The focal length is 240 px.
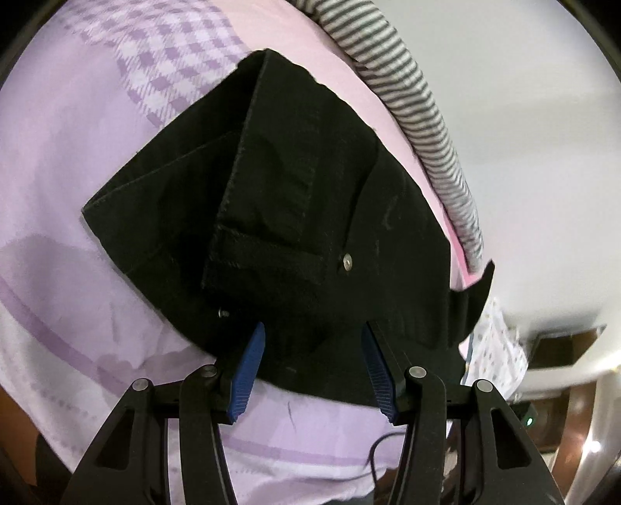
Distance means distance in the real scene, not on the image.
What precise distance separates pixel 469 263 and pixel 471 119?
42.4cm

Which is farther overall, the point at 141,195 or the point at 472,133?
the point at 472,133

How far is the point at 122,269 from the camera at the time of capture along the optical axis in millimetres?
88

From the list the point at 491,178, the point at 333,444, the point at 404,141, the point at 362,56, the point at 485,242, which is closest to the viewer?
the point at 333,444

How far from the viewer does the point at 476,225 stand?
530mm

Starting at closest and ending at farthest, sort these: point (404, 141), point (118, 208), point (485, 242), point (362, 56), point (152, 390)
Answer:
1. point (152, 390)
2. point (118, 208)
3. point (362, 56)
4. point (404, 141)
5. point (485, 242)

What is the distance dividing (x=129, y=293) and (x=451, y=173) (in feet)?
1.786

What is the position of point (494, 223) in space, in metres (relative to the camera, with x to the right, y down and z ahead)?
(0.583, -0.116, 0.593)

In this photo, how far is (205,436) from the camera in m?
0.045

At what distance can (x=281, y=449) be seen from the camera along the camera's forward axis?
5.22 inches

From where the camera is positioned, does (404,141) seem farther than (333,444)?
Yes

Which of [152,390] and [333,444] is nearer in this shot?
[152,390]

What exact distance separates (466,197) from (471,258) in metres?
0.230

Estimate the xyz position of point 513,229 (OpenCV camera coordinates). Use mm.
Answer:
(652, -99, 564)

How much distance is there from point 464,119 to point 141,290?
0.640 m

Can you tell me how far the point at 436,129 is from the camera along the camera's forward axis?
349 millimetres

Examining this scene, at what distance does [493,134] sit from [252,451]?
0.695m

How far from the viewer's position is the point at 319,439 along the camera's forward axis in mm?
158

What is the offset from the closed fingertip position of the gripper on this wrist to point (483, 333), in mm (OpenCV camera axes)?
(735, 279, 659)

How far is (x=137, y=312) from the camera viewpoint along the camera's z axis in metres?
0.092

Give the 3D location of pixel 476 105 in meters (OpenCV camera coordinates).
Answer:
(0.372, -0.348, 0.358)

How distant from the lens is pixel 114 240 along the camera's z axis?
0.083m

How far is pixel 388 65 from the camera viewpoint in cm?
26.5

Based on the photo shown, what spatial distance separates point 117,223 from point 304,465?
0.210 metres

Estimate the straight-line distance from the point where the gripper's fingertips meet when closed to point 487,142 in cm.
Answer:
61.3

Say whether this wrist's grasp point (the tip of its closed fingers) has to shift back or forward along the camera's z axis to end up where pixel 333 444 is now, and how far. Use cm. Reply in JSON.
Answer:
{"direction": "forward", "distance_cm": 3.6}

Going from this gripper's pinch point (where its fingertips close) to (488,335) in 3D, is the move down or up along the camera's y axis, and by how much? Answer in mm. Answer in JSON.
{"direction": "down", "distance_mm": 298}
